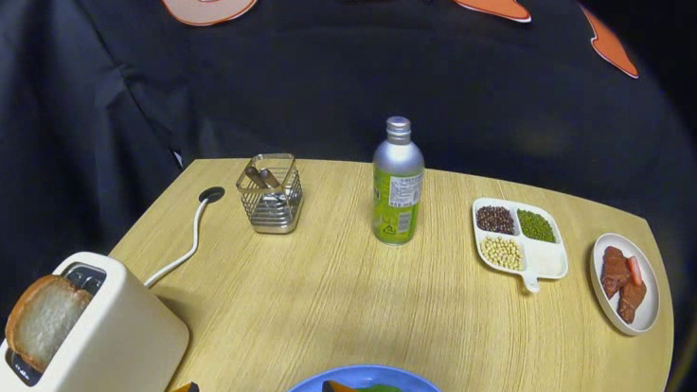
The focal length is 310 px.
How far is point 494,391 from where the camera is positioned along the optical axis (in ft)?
0.851

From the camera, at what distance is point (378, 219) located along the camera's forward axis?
437mm

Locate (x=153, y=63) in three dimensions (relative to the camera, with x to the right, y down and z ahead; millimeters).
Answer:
(-510, -489, 713)

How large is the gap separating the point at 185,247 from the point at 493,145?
2.132 feet

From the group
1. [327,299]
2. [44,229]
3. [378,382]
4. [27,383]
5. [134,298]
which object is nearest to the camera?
[27,383]

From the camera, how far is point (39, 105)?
49.9 centimetres

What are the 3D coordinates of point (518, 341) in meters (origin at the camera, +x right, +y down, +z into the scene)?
(0.231, 0.181, 0.309)

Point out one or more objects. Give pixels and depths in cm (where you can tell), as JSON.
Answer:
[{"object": "green bottle", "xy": [398, 182], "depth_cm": 37.8}, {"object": "bread slice", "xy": [47, 321], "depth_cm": 14.0}, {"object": "white toaster", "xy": [108, 352], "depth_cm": 17.5}, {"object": "wooden table", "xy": [327, 306], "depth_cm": 37.0}, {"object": "clear holder", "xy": [273, 191]}]

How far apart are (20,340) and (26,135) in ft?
2.454

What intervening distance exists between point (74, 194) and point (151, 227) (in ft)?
1.353

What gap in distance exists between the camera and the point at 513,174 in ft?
2.048

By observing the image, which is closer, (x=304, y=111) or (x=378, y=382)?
(x=378, y=382)

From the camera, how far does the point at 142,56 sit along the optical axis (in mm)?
684

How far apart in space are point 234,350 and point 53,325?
226 mm

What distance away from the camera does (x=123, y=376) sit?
187mm

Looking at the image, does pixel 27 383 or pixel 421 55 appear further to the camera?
pixel 421 55

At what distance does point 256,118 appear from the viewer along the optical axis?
80.3 cm

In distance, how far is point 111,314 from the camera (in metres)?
0.188
